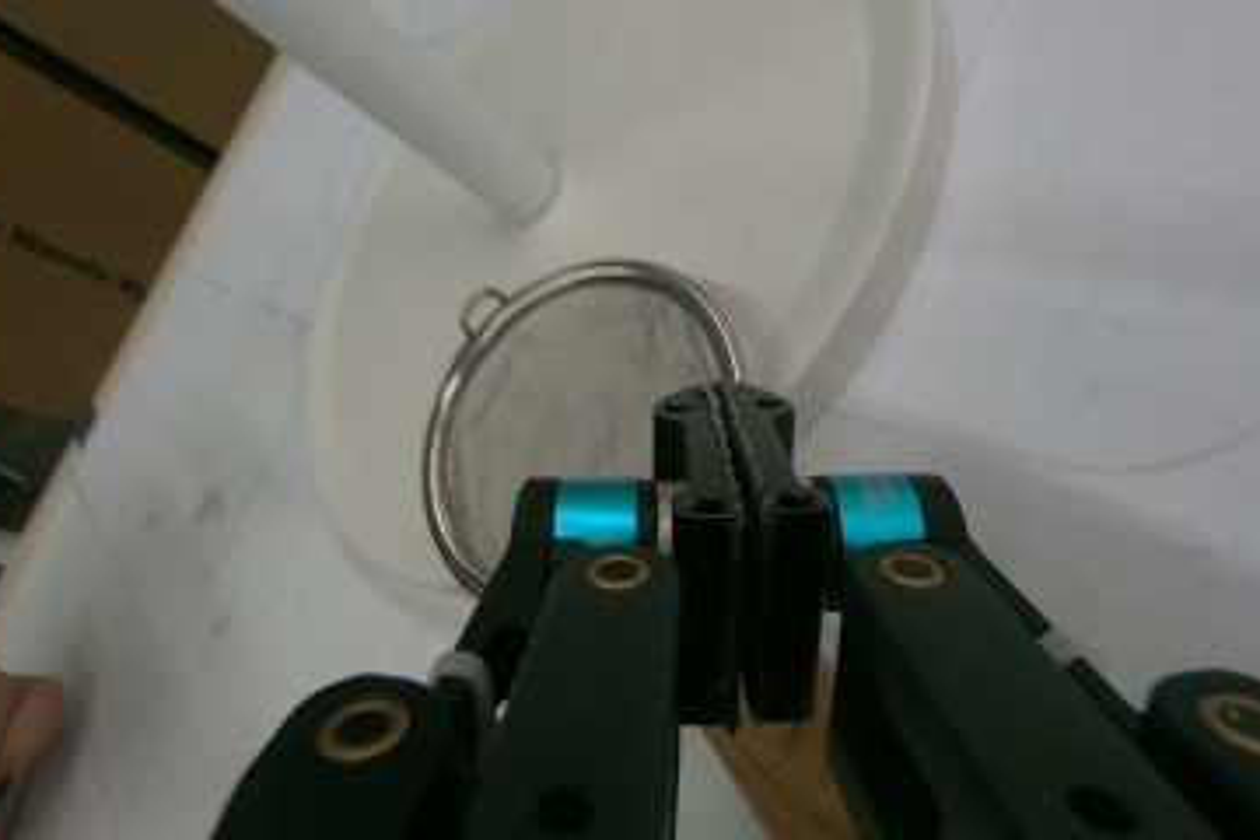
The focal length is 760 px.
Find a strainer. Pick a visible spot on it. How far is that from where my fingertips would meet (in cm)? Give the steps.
Where the fingertips would meet: at (697, 463), depth ≈ 11.2 cm
Strainer: at (607, 337), depth ≈ 15.1 cm
Forward = object depth − fingertip depth = 15.1 − 11.2 = 3.9 cm
Right of the fingertips ≈ -1.5 cm
Down from the fingertips ≈ -2.3 cm
Distance = √(forward² + right² + down²) = √(3.9² + (-1.5)² + (-2.3)²) = 4.8 cm
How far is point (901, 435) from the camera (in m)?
0.130
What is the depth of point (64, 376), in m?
1.642
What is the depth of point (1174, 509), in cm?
10.2
